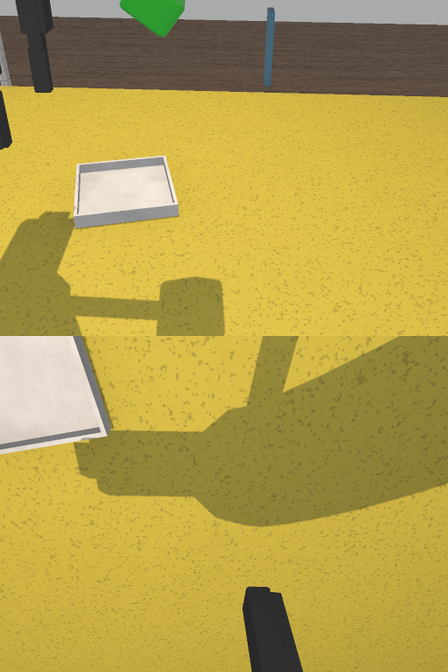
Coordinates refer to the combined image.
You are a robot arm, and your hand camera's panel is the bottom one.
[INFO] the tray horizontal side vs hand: left
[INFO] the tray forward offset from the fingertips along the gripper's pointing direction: 4.8 inches
